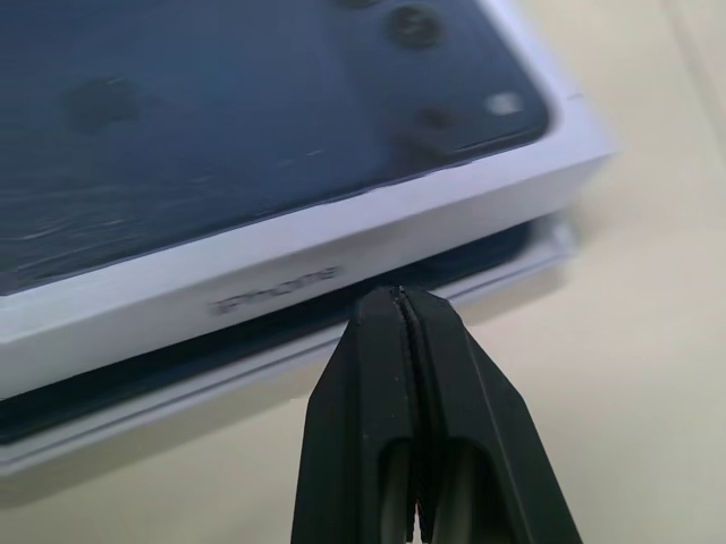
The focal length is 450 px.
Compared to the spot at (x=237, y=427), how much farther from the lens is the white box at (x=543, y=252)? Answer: 3.3 centimetres
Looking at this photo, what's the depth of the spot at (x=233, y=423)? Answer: 11.9 centimetres
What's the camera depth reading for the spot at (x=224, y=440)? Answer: 11.9 centimetres
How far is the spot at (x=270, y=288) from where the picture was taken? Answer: 11.2 centimetres
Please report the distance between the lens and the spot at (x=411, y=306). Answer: 7.9 centimetres
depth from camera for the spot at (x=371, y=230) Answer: 10.5 centimetres
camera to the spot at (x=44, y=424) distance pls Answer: 11.4 centimetres
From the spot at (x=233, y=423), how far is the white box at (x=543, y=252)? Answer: 11.3 centimetres
